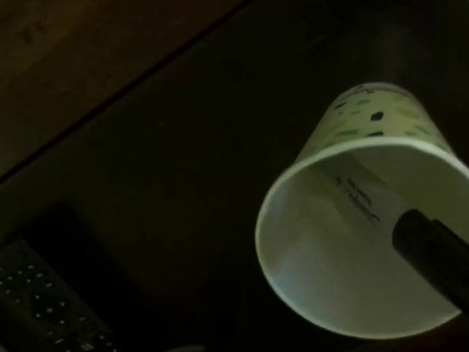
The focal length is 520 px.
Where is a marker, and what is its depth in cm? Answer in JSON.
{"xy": [445, 265], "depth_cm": 18.7}
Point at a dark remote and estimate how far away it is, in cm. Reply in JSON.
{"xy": [53, 310], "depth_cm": 34.9}
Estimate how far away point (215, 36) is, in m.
0.265
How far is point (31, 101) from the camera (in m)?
0.301
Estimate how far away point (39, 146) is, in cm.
31.6
